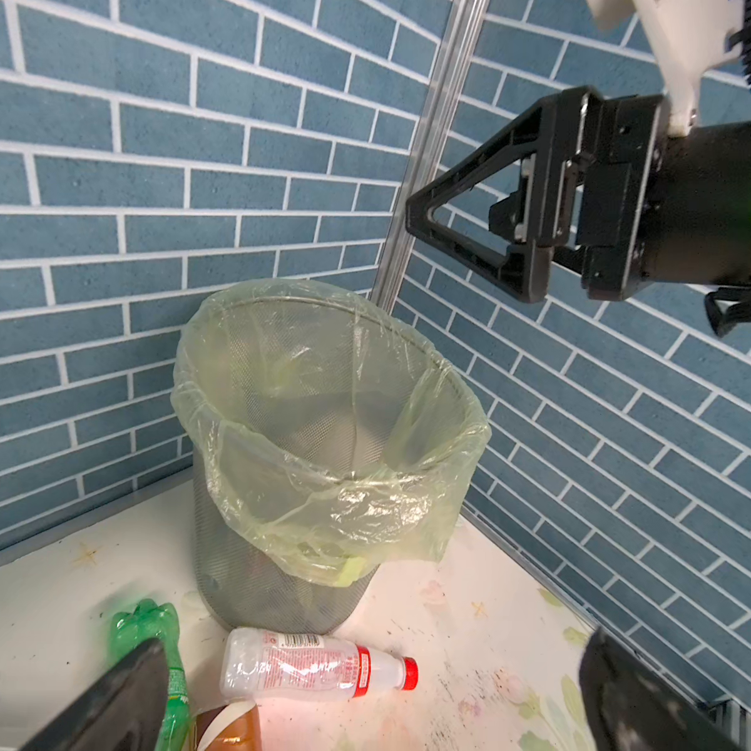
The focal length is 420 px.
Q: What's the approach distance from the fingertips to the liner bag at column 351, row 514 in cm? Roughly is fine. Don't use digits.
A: fifteen centimetres
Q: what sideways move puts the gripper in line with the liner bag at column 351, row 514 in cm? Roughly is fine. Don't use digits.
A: one centimetre to the left
